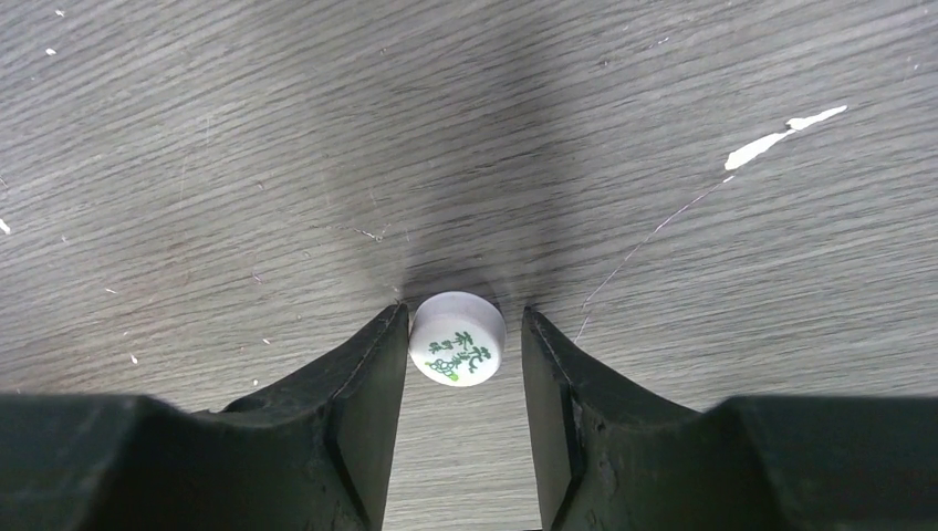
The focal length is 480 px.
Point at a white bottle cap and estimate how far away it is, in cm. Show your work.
Pixel: (457, 332)
Edge pixels: (448, 384), (467, 293)
Apparent size = √((467 - 448)² + (384 - 293)²) = 93 px
Physical size ≈ 3.0 cm
Distance = focal length · physical size / apparent size = 480 · 3.0 / 93 = 15.5 cm
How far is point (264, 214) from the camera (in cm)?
14.3
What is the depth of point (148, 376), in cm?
19.0
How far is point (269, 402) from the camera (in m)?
0.076
